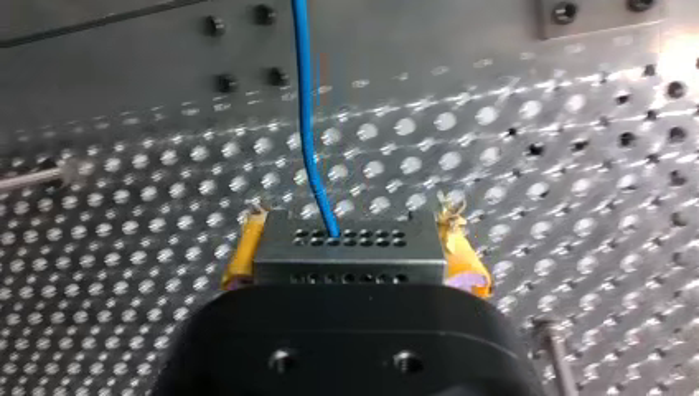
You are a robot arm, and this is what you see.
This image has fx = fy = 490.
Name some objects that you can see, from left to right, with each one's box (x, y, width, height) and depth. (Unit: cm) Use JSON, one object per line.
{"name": "metal rod", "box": [0, 167, 64, 26], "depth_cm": 30.4}
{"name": "black screw", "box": [204, 16, 22, 20], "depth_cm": 26.2}
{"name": "black screw", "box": [216, 74, 21, 20], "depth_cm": 26.9}
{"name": "black screw", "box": [267, 68, 23, 19], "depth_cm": 26.1}
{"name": "black screw", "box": [269, 350, 28, 25], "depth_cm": 7.5}
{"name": "black screw", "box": [392, 351, 32, 24], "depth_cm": 7.5}
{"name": "metal rod", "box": [536, 320, 43, 76], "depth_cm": 25.3}
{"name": "black screw", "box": [668, 81, 18, 18], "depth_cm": 21.9}

